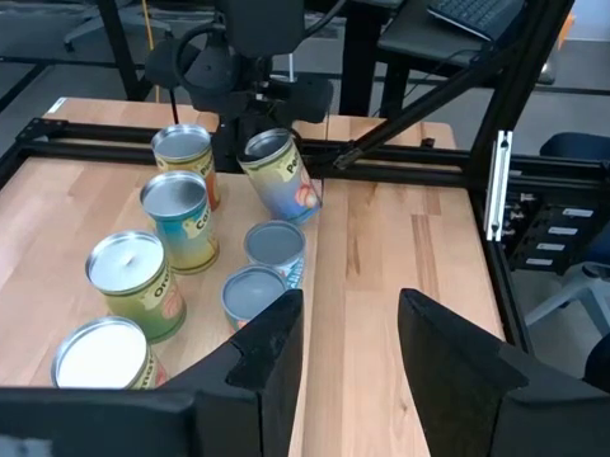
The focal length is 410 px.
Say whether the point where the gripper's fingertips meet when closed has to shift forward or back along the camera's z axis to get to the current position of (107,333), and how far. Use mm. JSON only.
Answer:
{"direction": "forward", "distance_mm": 206}

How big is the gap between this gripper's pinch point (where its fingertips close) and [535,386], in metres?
0.056

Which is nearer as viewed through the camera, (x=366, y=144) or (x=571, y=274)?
(x=366, y=144)

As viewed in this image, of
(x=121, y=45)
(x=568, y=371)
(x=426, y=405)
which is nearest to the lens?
(x=426, y=405)

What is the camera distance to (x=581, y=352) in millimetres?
1334

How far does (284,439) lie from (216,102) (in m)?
0.332

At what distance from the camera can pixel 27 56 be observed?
8.594 feet

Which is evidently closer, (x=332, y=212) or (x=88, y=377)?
(x=88, y=377)

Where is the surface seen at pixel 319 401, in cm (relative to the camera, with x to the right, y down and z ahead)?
(1.5, 17.9, 42.2)

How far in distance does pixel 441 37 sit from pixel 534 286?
3.392 ft

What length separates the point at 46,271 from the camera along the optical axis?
0.523 m

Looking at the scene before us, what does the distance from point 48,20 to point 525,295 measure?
11.505ft

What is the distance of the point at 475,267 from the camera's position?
1.794ft

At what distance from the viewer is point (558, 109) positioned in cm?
238.8

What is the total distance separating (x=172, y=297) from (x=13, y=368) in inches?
8.18

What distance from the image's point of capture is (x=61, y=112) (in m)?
0.752

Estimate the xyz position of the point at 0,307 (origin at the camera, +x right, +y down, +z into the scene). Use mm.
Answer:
(-360, 94, 486)

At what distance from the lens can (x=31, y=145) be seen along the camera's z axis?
666mm

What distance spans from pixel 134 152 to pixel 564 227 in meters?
0.718

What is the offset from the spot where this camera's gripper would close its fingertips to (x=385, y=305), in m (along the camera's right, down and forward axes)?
(0.087, 0.074, 0.393)

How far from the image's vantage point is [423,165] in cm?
67.1

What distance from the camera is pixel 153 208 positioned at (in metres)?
0.410

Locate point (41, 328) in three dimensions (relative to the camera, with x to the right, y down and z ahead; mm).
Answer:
(-302, 114, 470)

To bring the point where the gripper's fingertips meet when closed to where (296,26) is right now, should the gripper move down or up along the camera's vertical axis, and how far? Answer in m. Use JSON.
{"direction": "up", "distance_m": 0.172}

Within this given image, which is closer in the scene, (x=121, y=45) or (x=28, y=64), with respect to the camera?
(x=121, y=45)

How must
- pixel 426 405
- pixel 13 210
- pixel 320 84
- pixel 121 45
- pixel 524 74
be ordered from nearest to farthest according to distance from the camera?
1. pixel 426 405
2. pixel 320 84
3. pixel 524 74
4. pixel 13 210
5. pixel 121 45

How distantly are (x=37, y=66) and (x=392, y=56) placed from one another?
2565mm
